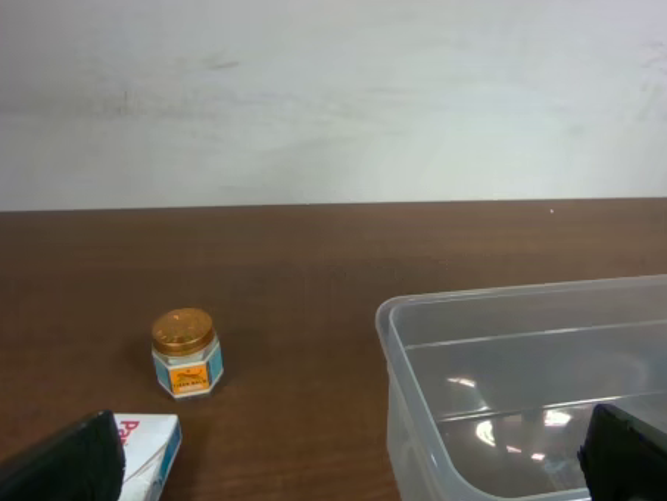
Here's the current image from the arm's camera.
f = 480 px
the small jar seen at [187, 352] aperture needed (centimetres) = 4.2
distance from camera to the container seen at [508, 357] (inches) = 11.7
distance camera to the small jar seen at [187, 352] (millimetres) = 305
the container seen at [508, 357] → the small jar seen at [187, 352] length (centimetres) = 20.2
